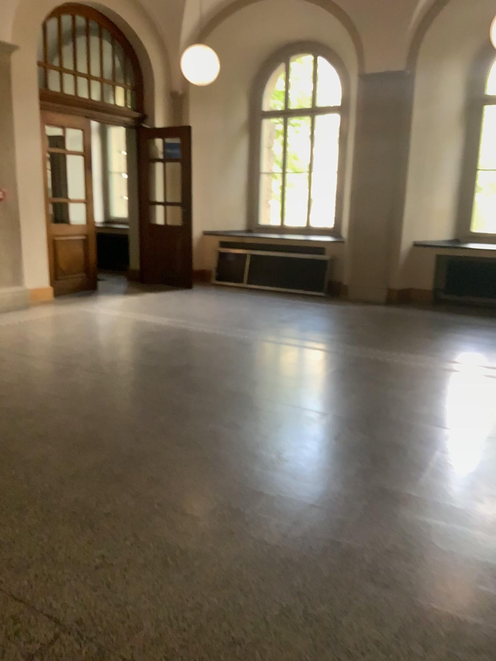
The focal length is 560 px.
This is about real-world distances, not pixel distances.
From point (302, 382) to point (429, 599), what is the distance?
2524mm

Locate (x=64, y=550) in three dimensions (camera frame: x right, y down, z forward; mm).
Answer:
(-770, 958, 2346)

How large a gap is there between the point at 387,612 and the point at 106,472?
1.63 m

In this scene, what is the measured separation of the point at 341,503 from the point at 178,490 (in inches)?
32.5

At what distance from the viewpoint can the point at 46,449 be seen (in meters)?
3.29

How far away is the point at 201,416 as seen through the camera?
3.82m

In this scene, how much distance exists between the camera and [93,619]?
1968 millimetres

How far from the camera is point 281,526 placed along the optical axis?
256 centimetres

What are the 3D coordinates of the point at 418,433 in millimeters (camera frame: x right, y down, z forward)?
(1115, 719, 3611)

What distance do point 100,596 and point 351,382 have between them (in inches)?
116

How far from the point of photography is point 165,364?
486 cm

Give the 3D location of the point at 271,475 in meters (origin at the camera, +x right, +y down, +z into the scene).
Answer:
(0.13, 0.83, 3.04)

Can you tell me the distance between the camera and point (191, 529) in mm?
2520

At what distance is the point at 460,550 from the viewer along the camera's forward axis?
2.42 metres

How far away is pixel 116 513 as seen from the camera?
2.62m

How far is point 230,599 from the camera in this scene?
2086mm

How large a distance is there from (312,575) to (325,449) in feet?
3.88
